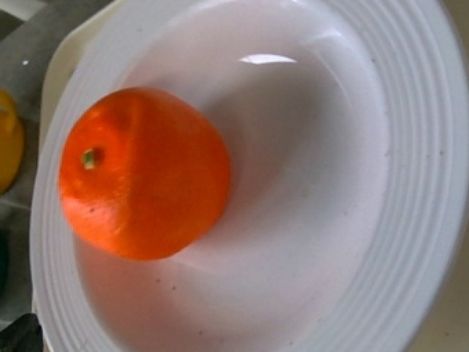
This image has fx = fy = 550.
> How should I move — left/right, up/down — so the gripper aims at the plate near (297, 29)? No need to be exact.
right by 2 centimeters, up by 2 centimeters
> I want to know the distance between the gripper fingertips and the orange. No need to be exact.
roughly 12 centimeters
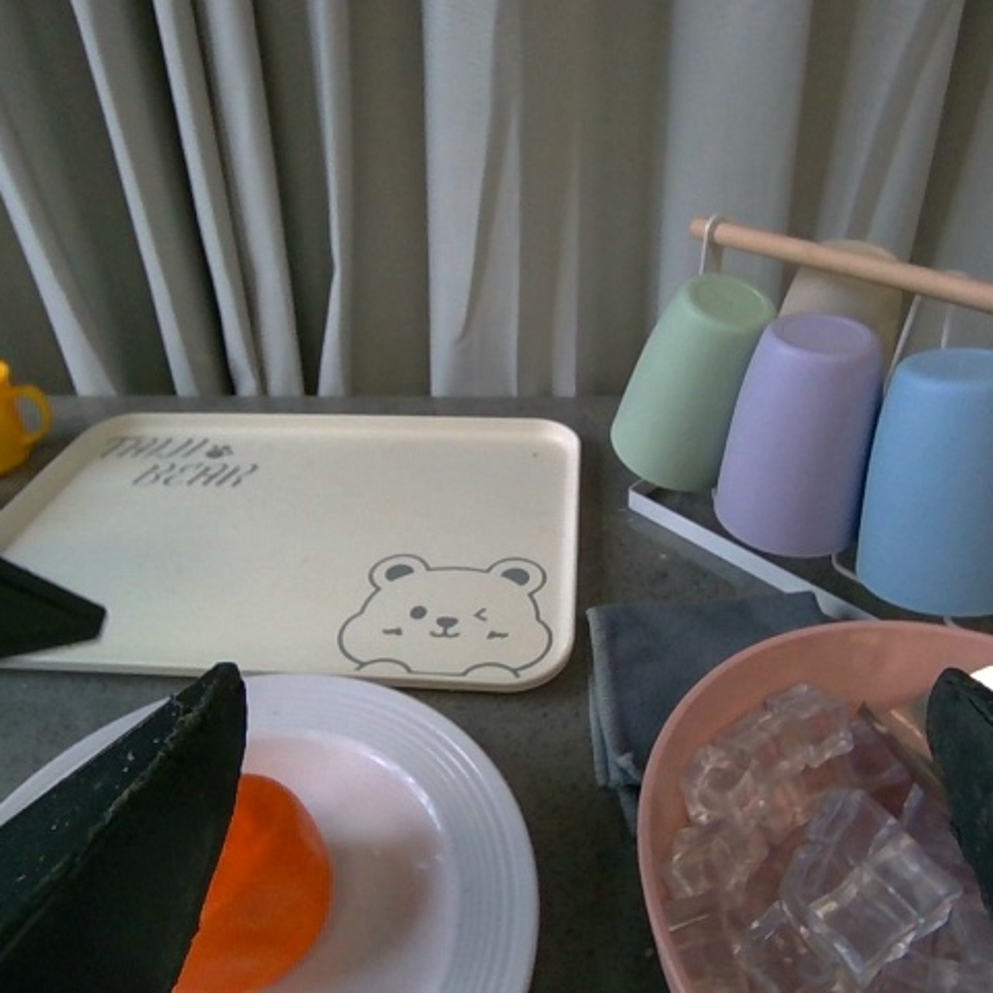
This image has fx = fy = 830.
> How should I move — left/right, up/down — so the gripper aims at the orange? No need to be exact.
left by 9 centimeters, down by 18 centimeters
> I want to know the distance between the gripper fingertips and the plate near (433, 909). No need to be exact.
roughly 24 centimeters
